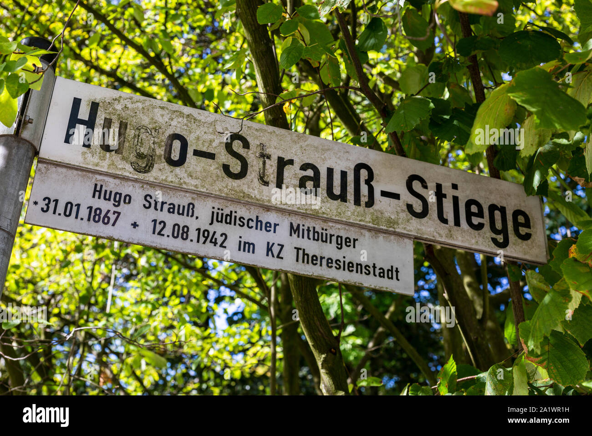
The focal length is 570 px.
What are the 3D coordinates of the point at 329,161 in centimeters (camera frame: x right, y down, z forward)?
(12, -21, 216)

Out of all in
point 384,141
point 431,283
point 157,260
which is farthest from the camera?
point 431,283

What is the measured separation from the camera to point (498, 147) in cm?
256

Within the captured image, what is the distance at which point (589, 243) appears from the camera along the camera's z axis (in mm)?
1729

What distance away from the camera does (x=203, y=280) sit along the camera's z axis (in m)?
7.06

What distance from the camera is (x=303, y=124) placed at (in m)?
6.12

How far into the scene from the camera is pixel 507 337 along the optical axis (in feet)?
8.58

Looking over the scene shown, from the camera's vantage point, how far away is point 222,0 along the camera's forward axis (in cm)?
331

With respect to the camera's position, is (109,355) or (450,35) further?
(109,355)

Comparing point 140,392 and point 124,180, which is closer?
point 124,180

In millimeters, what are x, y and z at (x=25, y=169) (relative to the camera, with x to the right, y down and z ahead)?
(-808, -143, 1703)

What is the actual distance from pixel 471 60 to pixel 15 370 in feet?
20.8

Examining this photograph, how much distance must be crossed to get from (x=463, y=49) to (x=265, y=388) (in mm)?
8135

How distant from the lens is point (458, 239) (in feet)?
7.18

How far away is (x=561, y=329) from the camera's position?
5.94 feet

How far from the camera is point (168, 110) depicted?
203 cm

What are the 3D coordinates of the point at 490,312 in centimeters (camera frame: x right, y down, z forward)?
(184, 89, 539)

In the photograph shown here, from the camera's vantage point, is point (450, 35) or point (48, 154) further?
point (450, 35)

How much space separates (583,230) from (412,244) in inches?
23.2

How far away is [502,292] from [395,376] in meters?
5.27

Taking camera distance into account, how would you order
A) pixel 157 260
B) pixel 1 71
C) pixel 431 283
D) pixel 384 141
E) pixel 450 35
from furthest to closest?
pixel 431 283 → pixel 157 260 → pixel 384 141 → pixel 450 35 → pixel 1 71

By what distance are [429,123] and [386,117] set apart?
21cm

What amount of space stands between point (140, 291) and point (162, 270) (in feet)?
1.59
